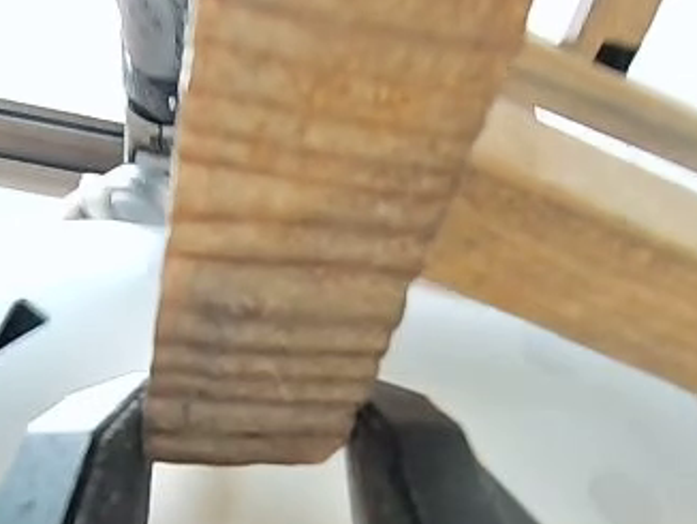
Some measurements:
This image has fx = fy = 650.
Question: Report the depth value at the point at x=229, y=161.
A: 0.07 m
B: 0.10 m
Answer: A

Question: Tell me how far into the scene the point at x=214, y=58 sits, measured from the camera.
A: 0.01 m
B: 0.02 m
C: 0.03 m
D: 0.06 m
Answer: D

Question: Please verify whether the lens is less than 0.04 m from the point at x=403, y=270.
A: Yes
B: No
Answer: B

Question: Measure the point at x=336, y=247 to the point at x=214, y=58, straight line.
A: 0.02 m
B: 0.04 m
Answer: A

